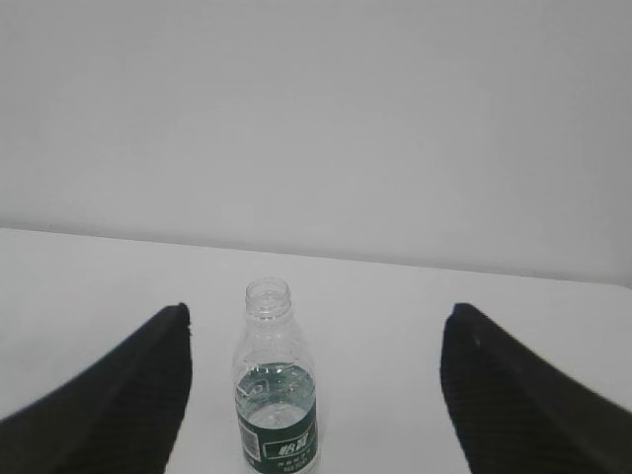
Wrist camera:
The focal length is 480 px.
### My hand camera: how far up or down to the bottle from my aim? Roughly is fine.
Moving 15 cm down aligns it.

### Horizontal alignment with the bottle requires moving which way, left or right?
left

### 10 cm forward along the gripper axis — would that still leave it short of the bottle?
yes

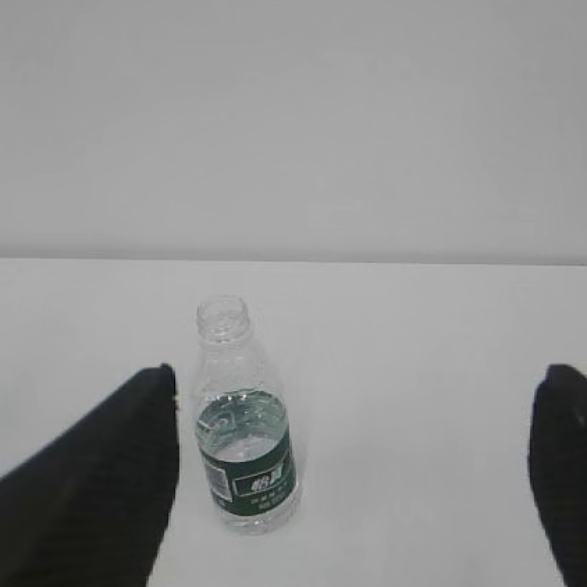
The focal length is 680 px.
### My hand camera: how far up or down to the bottle from my aim? Roughly is fine.
Moving 19 cm down aligns it.

### Horizontal alignment with the bottle requires moving which way, left or right?
left

### 33 cm forward along the gripper axis — would that still leave it short of the bottle?
no

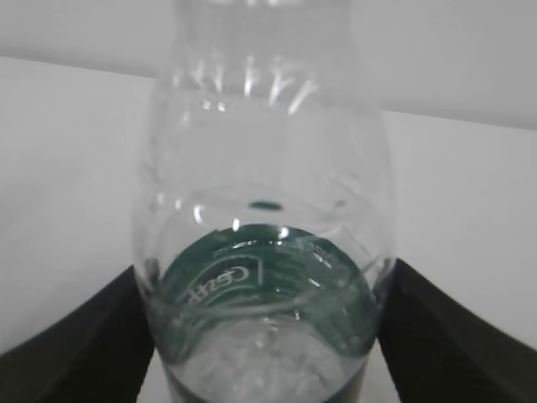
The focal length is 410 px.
### 8 cm forward along the gripper axis — would that still leave it short of the bottle?
yes

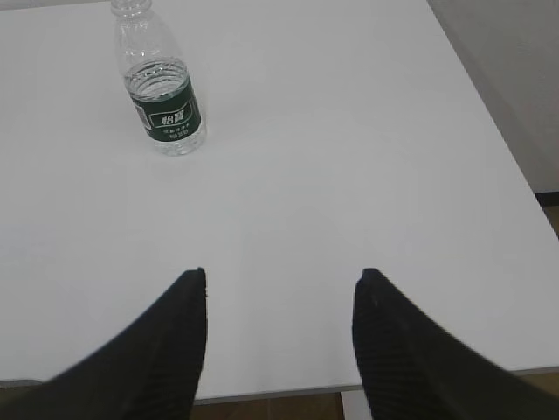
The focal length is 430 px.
### 80 cm forward along the gripper axis — would that still leave it short of the bottle?
no

